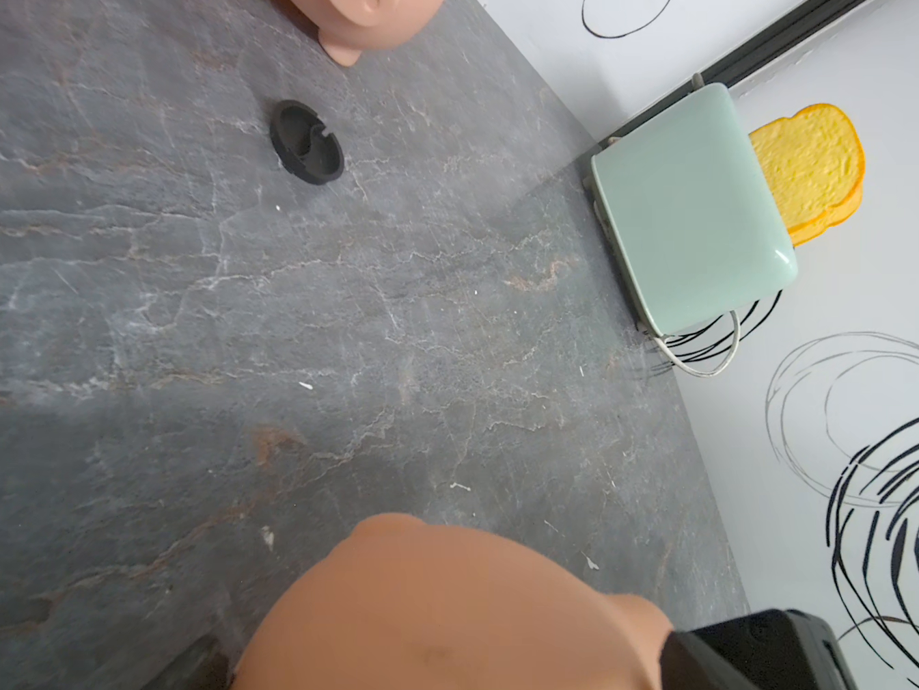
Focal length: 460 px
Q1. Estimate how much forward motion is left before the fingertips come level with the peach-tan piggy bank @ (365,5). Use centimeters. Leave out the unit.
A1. 18.6

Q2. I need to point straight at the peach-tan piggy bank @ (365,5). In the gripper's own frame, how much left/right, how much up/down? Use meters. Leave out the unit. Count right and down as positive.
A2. -0.033, -0.135

